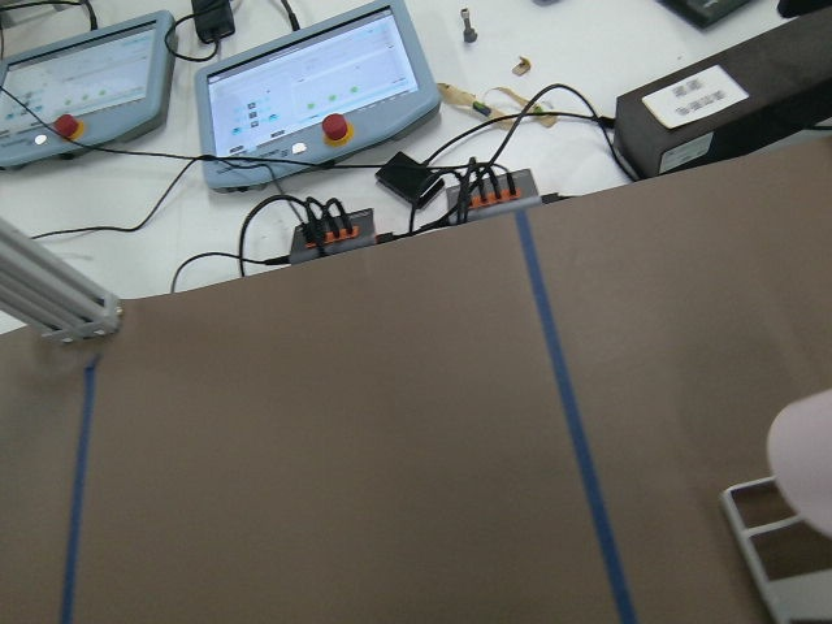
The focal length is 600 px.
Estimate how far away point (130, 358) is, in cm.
53.3
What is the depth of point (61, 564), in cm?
46.5
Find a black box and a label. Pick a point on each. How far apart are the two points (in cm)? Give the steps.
Black box: pixel (781, 65), depth ≈ 55.7 cm
Label: pixel (706, 91), depth ≈ 56.2 cm
Offset across the image ≈ 7.2 cm
Depth offset = 56.2 - 55.7 = 0.5 cm
Total distance = sqrt(offset across the image^2 + depth offset^2) = sqrt(7.2^2 + 0.5^2) = 7.2 cm
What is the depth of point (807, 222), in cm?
44.9
